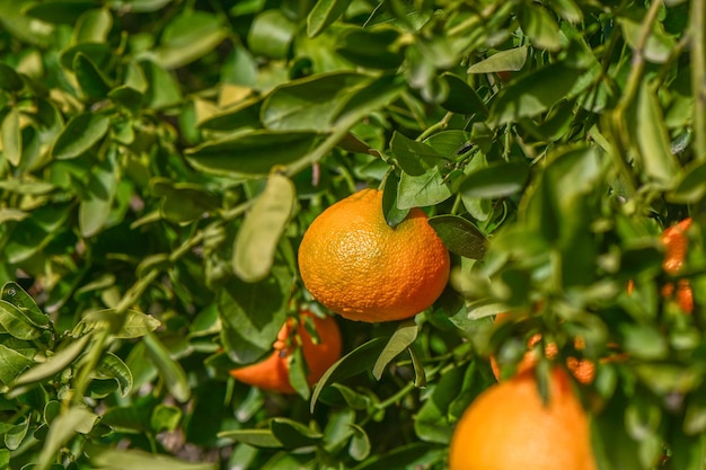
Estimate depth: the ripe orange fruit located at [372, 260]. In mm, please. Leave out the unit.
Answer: 660
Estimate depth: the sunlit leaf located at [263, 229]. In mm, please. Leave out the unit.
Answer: 556
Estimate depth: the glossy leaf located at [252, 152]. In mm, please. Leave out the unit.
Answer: 598
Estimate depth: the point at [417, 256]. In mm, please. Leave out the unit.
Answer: 666
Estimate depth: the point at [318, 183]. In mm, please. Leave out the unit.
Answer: 828
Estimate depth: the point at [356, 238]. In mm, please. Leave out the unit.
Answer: 662
